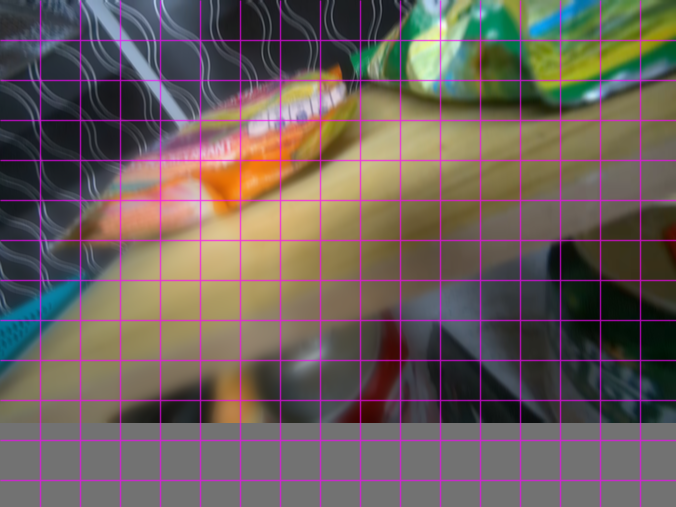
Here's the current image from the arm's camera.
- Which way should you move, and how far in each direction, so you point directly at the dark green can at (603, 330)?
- Right: 3.4 in, up: 0.9 in.
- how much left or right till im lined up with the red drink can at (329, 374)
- Right: 0.1 in.
